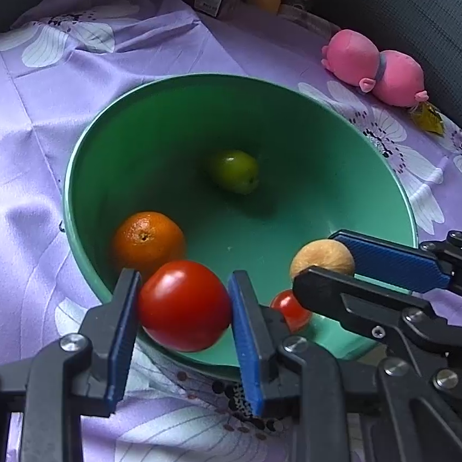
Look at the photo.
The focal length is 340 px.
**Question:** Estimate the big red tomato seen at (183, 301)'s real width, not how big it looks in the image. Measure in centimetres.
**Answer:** 3.0 cm

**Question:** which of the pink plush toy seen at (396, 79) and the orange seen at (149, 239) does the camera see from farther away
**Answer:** the pink plush toy

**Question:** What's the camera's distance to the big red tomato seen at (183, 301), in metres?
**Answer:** 0.100 m

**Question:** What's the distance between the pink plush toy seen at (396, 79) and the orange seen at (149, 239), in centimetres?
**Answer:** 45.4 cm

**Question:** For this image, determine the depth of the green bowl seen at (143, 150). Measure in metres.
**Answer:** 0.231 m

